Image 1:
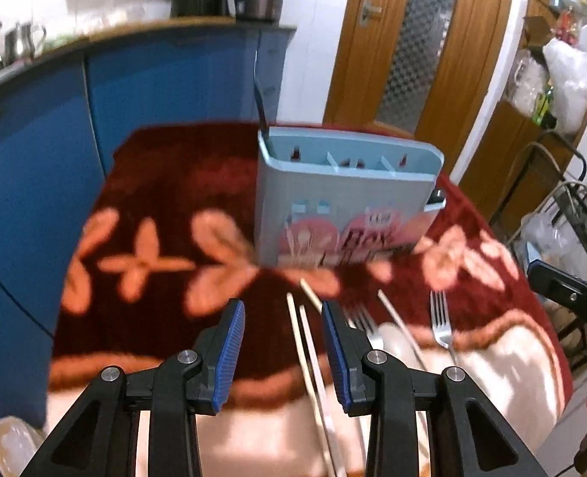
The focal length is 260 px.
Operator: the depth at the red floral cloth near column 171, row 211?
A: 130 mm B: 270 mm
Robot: B
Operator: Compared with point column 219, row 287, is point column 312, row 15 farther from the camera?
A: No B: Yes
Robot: B
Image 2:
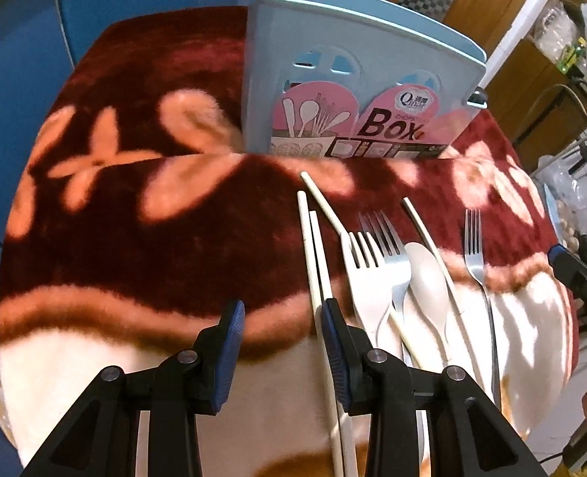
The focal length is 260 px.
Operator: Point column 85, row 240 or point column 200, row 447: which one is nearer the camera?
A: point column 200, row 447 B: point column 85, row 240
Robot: A
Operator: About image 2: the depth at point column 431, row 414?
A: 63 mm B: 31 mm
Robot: A
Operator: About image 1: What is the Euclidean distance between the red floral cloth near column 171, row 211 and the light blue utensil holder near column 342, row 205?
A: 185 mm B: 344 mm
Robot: A
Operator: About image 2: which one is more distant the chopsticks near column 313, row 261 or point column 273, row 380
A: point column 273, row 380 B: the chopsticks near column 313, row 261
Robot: B
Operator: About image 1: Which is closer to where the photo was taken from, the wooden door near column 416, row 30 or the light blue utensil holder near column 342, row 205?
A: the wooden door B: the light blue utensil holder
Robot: B
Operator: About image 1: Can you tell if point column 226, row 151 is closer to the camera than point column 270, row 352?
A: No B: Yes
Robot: A
